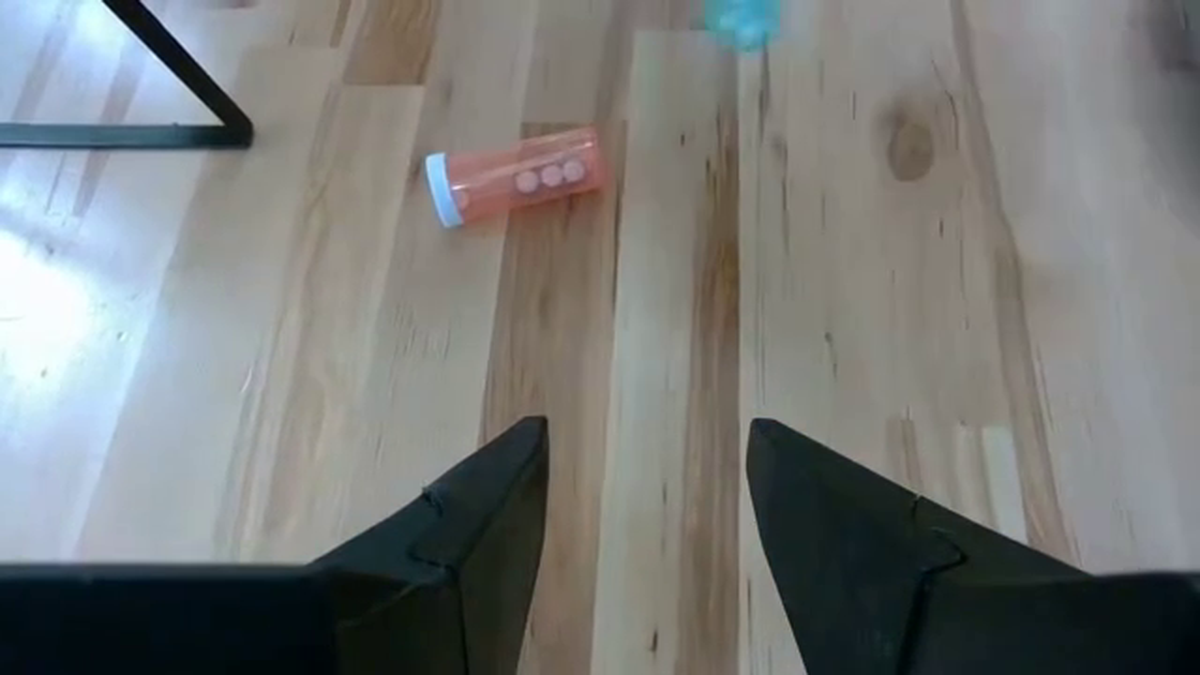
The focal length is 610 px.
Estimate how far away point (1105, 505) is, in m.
0.187
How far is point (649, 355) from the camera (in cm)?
21.3
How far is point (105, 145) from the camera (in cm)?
25.8
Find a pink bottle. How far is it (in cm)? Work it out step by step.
Pixel: (484, 184)
Edges: (433, 193), (598, 151)
Size in pixels = √((598 - 433)² + (193 - 151)²) = 170 px
Real size ≈ 6.3 cm
Depth = focal length × real size / size in pixels = 610 × 6.3 / 170 = 22.6 cm
